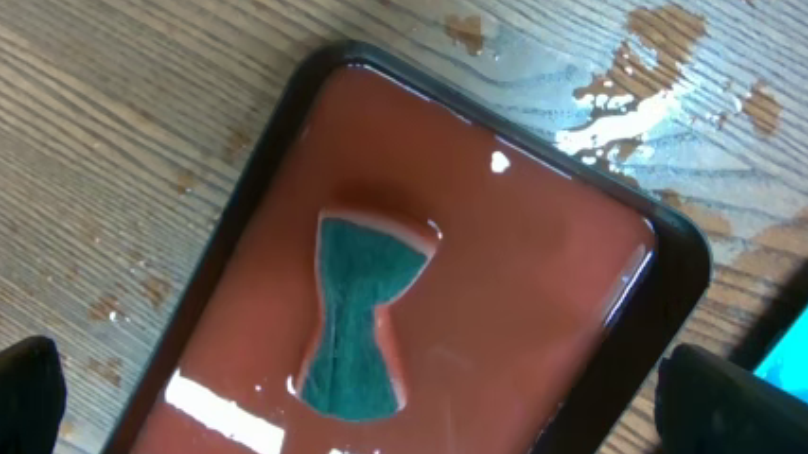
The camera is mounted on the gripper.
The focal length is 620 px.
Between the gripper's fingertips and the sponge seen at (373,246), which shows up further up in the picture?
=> the sponge seen at (373,246)
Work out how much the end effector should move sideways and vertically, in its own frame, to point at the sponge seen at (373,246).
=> right: 0.005 m, down: 0.079 m
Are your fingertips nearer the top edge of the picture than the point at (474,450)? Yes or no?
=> yes
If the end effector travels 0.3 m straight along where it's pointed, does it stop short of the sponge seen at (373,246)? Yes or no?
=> no
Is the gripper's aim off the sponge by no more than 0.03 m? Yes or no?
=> no
